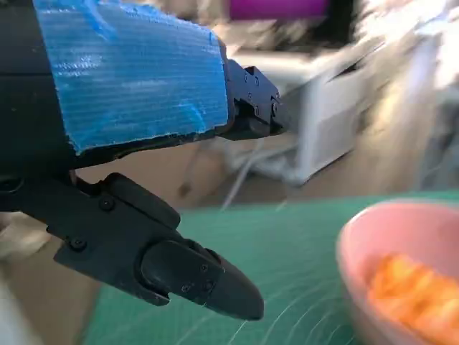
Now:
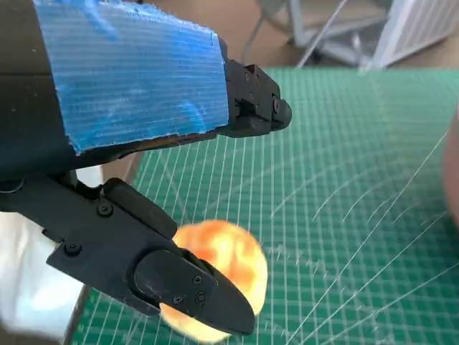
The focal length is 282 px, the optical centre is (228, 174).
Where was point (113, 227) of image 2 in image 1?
on the gripper
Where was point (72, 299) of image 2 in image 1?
out of view
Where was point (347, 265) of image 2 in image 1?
out of view
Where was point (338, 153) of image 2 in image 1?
[270, 284]
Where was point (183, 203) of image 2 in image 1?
out of view
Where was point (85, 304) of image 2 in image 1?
out of view
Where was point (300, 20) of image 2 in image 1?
[231, 150]
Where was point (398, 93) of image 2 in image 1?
[310, 222]
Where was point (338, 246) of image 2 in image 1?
out of view
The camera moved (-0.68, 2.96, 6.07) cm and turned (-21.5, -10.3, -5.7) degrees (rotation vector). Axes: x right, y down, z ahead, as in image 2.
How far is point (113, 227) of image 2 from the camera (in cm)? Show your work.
Match in image 1: it moves with the camera, so can't triangulate
Depth by eye ≈ 7.8 cm
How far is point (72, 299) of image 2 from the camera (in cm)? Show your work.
Match in image 1: out of view, so can't triangulate
Depth by eye ≈ 20.4 cm
